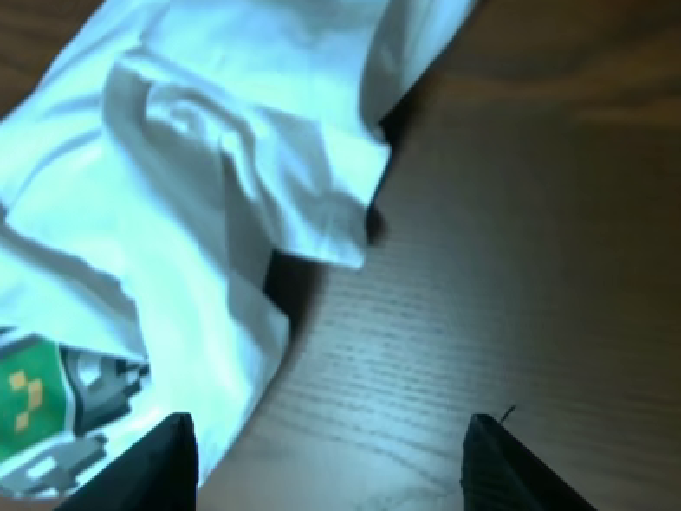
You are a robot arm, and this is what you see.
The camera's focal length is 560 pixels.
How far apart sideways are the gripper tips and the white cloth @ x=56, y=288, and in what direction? For the white cloth: 14.2 cm left.
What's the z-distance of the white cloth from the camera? It's about 28.8 cm away.
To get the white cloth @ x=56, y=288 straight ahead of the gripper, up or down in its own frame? Move the gripper down.
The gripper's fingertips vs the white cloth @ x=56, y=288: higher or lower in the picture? In the picture, the gripper's fingertips appear lower than the white cloth @ x=56, y=288.
